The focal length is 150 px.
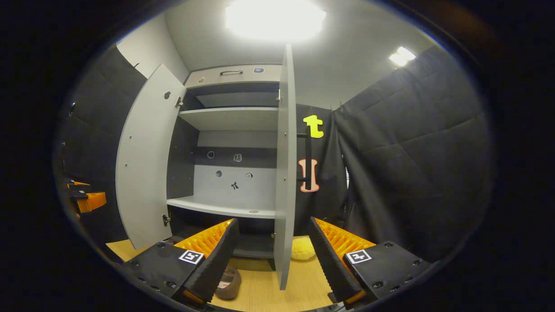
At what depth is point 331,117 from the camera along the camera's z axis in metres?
1.336

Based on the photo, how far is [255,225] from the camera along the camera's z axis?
659 millimetres

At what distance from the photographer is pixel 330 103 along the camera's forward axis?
140.5cm

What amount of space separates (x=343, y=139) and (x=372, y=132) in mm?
365

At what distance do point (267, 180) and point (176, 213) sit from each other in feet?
1.667

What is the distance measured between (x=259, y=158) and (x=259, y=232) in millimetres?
442

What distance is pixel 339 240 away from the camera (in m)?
0.091

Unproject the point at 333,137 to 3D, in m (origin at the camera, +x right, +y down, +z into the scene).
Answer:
(0.520, -0.197, 1.252)

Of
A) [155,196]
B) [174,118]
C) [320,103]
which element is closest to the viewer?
[155,196]

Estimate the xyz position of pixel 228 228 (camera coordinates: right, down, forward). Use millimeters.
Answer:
(-48, 81, 121)

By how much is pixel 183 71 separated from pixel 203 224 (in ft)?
3.183

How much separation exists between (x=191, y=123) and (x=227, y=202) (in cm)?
49.7

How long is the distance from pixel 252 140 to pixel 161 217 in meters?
0.633

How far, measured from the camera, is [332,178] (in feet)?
3.724

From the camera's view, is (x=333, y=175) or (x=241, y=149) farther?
(x=333, y=175)

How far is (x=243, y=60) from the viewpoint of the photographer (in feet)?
1.867

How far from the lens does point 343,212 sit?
102.5cm

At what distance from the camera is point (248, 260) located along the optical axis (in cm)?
48.5

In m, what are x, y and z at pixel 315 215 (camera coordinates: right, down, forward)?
(0.317, 0.552, 1.074)

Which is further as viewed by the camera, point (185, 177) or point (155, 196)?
point (185, 177)

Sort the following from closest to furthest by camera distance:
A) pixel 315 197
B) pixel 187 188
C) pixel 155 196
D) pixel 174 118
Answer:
pixel 155 196 < pixel 174 118 < pixel 187 188 < pixel 315 197

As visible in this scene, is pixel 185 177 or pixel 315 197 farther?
pixel 315 197

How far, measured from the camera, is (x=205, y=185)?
717 millimetres
